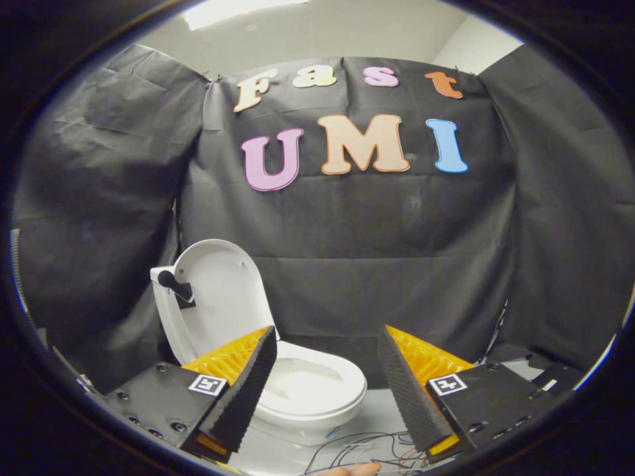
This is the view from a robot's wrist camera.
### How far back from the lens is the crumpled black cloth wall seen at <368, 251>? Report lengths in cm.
79

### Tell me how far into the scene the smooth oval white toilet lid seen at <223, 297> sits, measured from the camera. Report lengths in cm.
60

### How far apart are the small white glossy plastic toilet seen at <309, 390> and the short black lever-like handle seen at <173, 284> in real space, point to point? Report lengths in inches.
19

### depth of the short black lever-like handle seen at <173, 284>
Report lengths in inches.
17

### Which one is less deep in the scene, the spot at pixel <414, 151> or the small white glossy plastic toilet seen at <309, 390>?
small white glossy plastic toilet seen at <309, 390>

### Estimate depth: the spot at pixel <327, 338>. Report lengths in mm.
808

